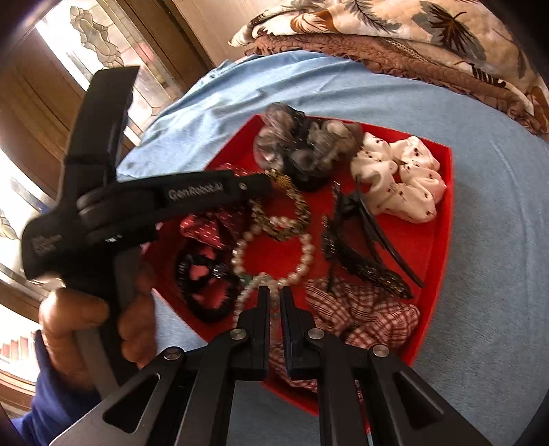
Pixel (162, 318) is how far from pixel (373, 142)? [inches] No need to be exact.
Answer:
~10 in
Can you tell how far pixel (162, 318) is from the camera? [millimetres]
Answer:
~179 mm
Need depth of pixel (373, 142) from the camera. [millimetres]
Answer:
~152 mm
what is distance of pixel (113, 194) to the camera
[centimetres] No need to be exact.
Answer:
~6 cm
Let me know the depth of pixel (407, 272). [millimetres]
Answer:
~103 mm
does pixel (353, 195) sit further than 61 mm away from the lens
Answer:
Yes
